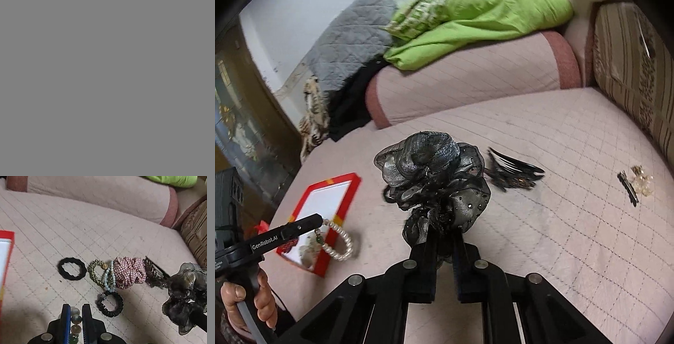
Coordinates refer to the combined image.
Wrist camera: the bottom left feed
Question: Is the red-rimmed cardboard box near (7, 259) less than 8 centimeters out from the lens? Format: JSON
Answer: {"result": false}

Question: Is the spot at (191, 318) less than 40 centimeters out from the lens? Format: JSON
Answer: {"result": true}

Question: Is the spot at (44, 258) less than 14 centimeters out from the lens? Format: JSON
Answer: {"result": false}

